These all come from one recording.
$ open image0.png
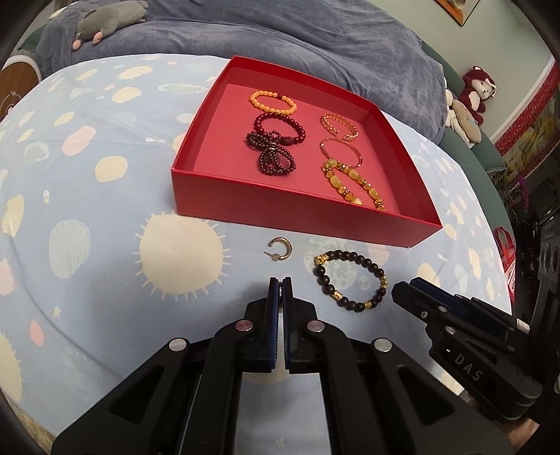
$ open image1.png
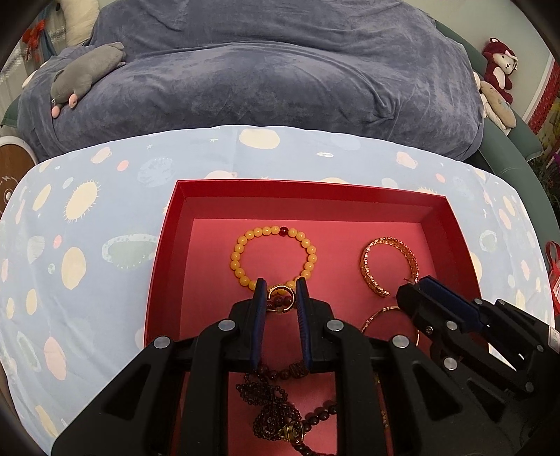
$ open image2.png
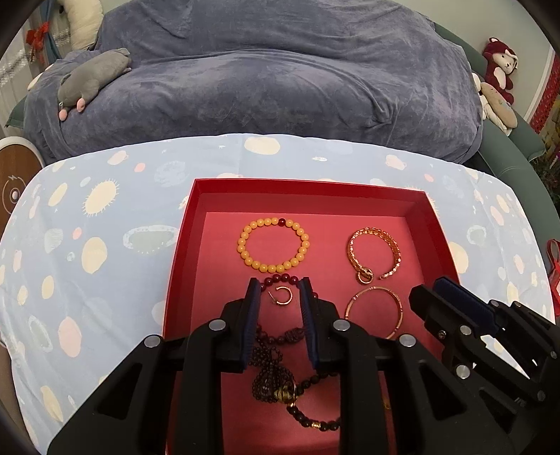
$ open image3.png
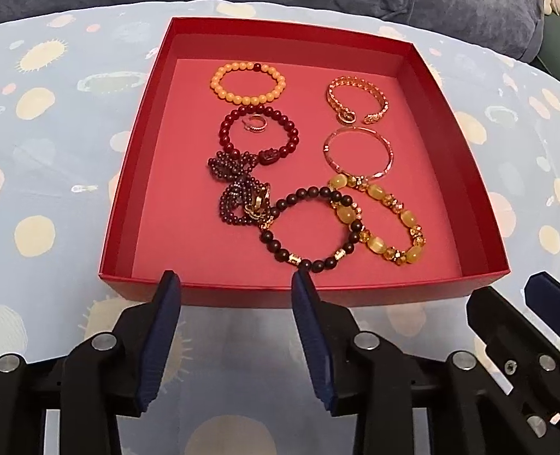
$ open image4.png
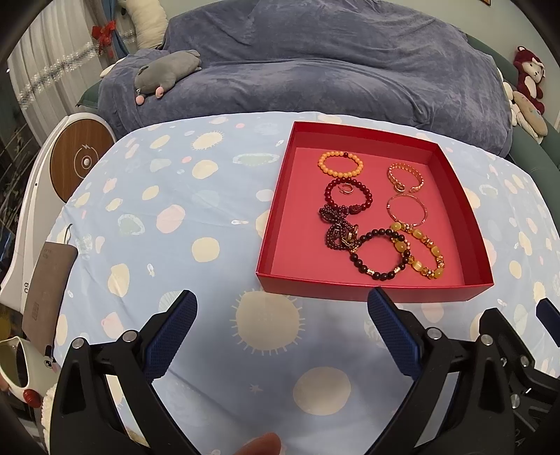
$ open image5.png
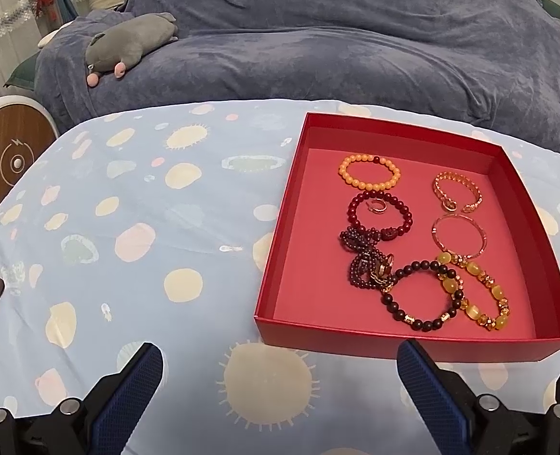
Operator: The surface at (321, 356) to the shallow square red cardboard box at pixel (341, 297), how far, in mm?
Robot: 49 mm
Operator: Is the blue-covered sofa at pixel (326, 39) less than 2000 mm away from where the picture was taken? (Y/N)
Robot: Y
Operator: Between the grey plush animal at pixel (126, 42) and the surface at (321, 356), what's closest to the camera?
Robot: The surface at (321, 356)
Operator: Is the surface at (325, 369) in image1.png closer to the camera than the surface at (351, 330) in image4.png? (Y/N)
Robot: Y
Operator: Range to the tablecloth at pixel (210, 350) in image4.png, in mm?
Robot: 171 mm
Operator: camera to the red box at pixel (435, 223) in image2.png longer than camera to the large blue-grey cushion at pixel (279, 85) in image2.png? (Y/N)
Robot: N
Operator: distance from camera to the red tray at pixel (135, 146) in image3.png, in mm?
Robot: 190 mm
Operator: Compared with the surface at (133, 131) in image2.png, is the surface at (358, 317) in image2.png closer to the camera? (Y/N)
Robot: Y
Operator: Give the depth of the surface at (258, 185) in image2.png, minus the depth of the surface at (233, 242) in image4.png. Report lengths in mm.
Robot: -46 mm
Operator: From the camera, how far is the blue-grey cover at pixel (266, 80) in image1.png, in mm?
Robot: 532 mm
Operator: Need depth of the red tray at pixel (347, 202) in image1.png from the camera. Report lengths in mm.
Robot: 169 mm
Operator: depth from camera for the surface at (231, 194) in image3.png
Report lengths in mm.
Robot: 223 mm
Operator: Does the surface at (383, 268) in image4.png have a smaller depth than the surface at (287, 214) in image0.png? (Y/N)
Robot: N
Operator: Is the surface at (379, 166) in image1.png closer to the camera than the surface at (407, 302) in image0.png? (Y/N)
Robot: N
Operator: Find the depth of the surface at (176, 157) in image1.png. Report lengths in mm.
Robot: 224 mm
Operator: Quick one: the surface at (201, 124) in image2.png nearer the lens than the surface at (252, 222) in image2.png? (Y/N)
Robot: N
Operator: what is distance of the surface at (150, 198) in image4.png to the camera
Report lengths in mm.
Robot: 295 mm
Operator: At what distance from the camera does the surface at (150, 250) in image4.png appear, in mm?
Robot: 239 mm
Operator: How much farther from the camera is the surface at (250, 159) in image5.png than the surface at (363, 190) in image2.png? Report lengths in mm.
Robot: 143 mm
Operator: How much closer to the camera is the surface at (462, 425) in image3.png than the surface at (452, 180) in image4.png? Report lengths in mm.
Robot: 168 mm
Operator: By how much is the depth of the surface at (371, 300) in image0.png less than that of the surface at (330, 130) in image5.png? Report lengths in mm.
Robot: 159 mm
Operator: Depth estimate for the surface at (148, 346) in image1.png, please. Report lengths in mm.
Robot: 60 mm
